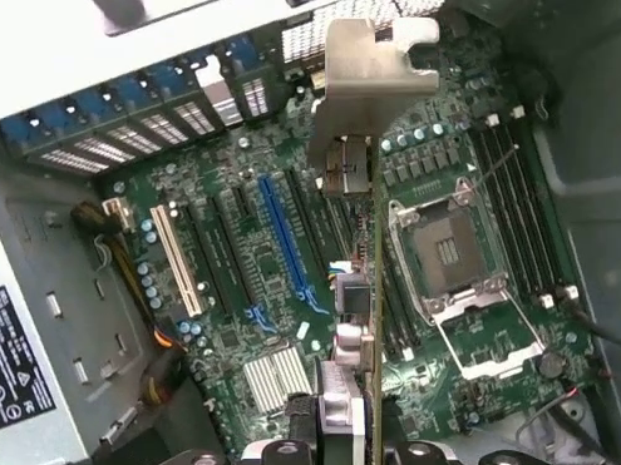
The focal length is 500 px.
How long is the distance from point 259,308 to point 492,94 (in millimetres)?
243

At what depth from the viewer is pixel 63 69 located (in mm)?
227

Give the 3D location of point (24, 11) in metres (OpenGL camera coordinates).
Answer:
(-0.224, 0.172, -0.395)

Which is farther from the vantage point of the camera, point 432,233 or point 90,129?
point 432,233

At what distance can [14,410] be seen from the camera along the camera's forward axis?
0.233 meters

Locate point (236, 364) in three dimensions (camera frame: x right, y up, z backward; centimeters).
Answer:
(-5.8, -10.3, -38.0)

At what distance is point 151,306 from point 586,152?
331mm

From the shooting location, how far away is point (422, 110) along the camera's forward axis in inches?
15.10

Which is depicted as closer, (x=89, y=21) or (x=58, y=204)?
(x=58, y=204)

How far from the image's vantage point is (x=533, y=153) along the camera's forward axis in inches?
15.21

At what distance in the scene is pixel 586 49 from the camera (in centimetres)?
29.8

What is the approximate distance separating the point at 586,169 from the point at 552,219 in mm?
58

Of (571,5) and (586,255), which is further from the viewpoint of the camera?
(586,255)

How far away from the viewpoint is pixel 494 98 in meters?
0.385

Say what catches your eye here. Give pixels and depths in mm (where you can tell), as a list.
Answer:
- motherboard [216,334]: 380 mm
- bracket [371,64]
- square metal processor socket [453,260]: 383 mm
- gpu [376,334]: 132 mm

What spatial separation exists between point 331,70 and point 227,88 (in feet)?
0.649

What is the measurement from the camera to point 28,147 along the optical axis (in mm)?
268

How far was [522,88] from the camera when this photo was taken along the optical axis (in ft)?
1.246
